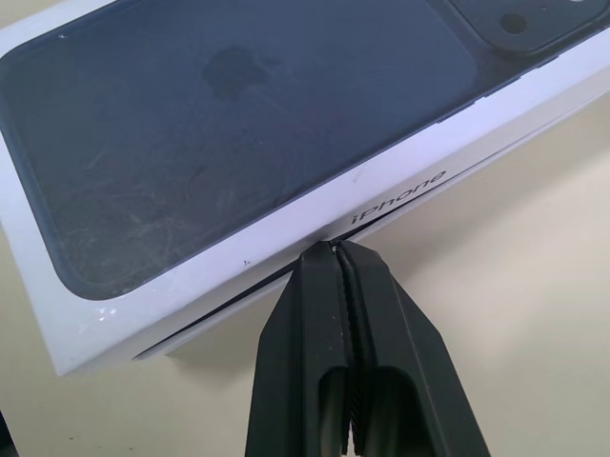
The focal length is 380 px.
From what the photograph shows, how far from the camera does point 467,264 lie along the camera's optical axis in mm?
140

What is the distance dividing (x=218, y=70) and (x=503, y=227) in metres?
0.116

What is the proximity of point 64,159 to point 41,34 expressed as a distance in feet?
0.148

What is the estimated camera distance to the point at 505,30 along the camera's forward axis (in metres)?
0.099

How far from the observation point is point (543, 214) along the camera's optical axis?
0.469 ft

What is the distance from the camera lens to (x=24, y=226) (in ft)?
0.299

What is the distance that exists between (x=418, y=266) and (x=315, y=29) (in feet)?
0.288

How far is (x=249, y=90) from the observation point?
0.098 meters

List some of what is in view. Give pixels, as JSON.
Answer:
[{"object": "white box", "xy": [237, 300]}]

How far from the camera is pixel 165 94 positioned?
0.325 feet

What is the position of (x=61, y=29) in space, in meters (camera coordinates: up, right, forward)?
(0.059, -0.070, 0.110)

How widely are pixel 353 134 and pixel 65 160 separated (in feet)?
0.241

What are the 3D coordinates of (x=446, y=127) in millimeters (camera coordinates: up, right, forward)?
(25, 36, 92)

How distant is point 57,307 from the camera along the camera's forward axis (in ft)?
0.275

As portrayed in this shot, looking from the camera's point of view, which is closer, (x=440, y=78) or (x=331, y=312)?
(x=331, y=312)

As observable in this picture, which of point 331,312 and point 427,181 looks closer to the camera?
point 331,312

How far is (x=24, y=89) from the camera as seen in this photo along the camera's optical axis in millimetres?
104
